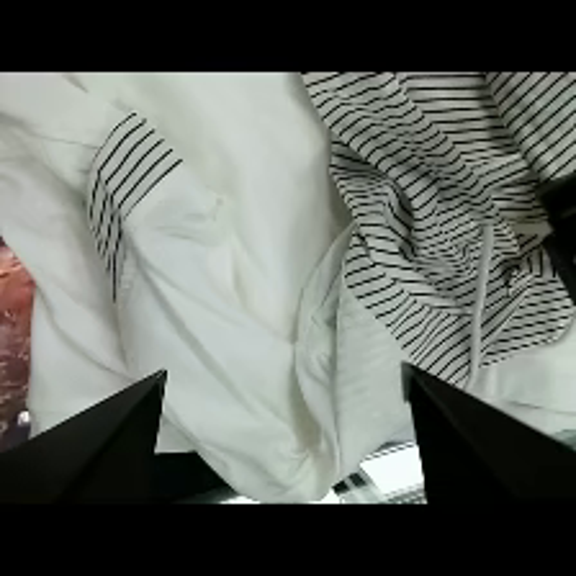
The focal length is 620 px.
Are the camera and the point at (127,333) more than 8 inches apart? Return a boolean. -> True
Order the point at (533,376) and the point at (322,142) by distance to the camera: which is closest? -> point at (322,142)
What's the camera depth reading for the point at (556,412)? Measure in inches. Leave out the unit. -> 13.9
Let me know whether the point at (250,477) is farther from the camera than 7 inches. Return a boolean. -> True
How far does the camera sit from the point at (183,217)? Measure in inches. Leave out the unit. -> 9.9
